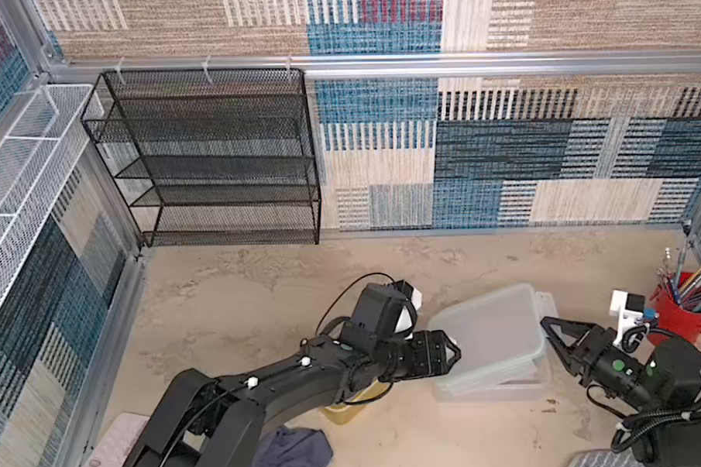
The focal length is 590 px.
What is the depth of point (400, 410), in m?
0.965
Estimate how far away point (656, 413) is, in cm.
74.0
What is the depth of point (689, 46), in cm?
96.1
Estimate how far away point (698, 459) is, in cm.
64.9
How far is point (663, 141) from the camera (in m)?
1.115
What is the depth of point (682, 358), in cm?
72.4
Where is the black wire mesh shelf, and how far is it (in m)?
(195, 154), 1.111 m
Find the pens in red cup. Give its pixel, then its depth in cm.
(699, 287), 100.1 cm
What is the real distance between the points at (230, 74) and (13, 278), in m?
0.450
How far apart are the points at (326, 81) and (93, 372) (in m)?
0.679
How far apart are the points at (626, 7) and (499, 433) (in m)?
0.694
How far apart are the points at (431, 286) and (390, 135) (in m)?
0.294
